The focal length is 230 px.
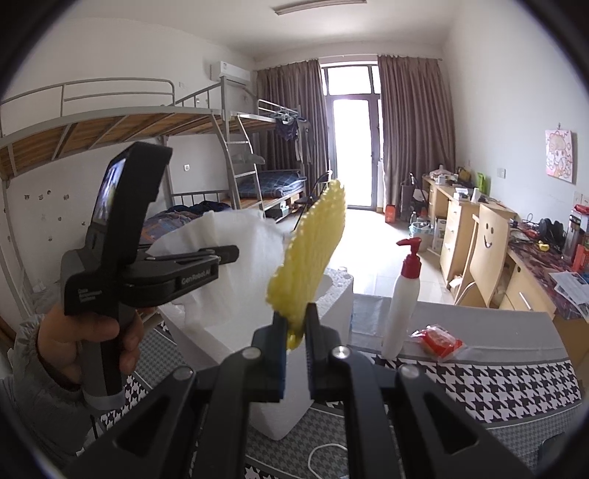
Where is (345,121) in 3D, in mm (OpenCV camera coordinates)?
(854, -2176, 3279)

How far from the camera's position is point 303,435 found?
0.22 m

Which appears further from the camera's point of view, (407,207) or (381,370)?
(407,207)

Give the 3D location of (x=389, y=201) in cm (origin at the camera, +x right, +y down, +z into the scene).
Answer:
(151.7, -79.0, 333.9)

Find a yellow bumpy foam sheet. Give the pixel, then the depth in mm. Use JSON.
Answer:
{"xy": [313, 254], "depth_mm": 112}

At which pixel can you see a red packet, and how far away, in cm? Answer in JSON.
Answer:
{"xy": [440, 339], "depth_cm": 30.4}

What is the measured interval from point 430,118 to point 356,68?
149.2cm

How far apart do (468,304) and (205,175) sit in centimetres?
324.2

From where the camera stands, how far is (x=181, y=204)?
223.9cm

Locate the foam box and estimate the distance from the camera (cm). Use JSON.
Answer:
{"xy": [338, 291], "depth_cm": 23.7}

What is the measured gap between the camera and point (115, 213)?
0.09 m

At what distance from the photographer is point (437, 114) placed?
248.5 cm

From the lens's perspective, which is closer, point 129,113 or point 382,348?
point 382,348

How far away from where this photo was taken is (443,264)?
1754 millimetres

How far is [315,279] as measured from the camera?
0.376ft

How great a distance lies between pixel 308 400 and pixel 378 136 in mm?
3849

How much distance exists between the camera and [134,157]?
0.10 m

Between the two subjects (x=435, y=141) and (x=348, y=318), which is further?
(x=435, y=141)

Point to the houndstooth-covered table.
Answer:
(497,383)

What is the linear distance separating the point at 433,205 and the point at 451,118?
1.73 metres

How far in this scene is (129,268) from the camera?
0.347 feet

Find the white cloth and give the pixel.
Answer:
(235,265)
